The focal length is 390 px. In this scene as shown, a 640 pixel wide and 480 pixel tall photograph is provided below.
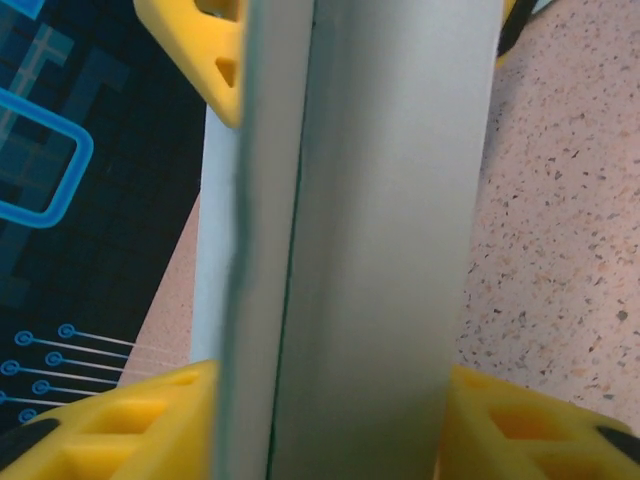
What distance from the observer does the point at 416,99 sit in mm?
71

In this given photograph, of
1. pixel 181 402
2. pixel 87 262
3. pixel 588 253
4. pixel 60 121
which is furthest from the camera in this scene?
pixel 87 262

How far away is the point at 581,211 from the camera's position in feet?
0.564

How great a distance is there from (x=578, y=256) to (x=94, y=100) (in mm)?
525

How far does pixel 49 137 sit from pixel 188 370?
1.615ft

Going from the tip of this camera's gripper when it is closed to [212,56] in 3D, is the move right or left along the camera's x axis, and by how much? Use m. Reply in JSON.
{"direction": "left", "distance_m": 0.023}

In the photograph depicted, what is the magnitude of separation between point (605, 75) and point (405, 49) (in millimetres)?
173

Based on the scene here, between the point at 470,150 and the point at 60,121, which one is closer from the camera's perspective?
the point at 470,150

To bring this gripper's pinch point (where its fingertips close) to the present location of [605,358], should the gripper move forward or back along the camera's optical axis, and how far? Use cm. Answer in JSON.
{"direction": "forward", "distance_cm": 5.4}

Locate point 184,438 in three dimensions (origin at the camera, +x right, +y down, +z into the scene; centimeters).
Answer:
(-2.3, 3.3, 6.5)

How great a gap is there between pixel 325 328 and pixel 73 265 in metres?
0.516

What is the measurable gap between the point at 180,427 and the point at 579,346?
0.156 meters

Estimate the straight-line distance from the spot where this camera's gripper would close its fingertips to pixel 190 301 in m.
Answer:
0.387

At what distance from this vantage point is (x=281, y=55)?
7.2 cm

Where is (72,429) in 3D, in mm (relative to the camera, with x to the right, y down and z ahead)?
(-39, 30, 61)

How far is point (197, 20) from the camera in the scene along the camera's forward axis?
0.248ft

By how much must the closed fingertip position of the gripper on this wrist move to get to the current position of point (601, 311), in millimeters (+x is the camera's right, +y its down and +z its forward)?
(111, -6, 60)

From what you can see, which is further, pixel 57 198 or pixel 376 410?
pixel 57 198

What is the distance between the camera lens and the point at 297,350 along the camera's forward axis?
0.230ft

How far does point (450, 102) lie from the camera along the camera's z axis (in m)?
0.072

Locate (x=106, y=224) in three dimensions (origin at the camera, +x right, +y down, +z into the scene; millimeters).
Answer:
(-275, -19, 498)

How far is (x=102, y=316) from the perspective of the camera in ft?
1.670

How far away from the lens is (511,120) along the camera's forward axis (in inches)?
8.49

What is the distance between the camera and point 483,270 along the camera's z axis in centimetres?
19.6

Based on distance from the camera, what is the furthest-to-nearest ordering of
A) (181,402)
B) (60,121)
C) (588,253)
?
(60,121) > (588,253) > (181,402)

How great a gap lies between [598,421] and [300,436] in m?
0.050

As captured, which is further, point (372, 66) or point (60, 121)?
point (60, 121)
